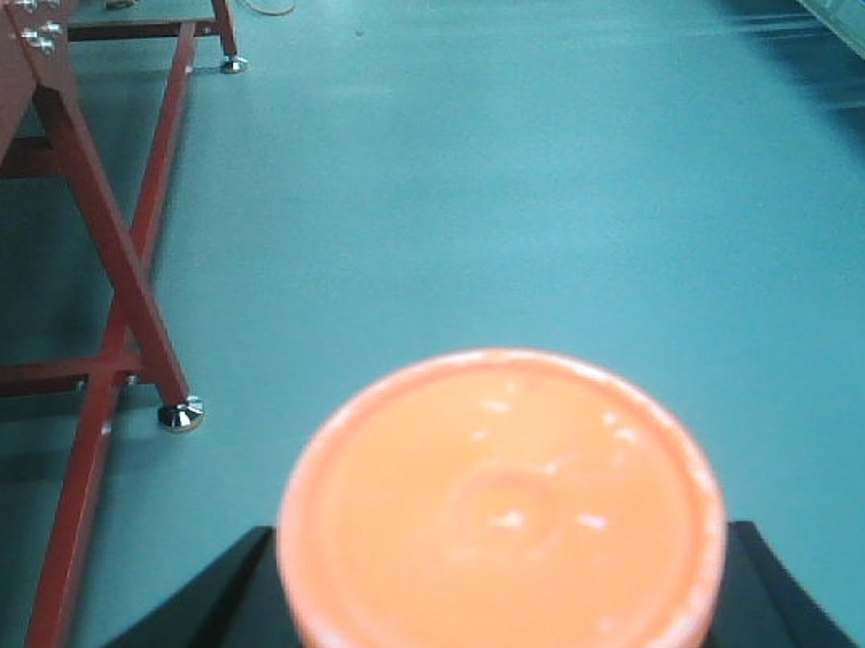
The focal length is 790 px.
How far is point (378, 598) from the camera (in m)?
0.085
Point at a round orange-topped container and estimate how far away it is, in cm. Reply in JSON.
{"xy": [502, 528], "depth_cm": 8.9}
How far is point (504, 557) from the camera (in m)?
0.087
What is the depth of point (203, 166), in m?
2.057
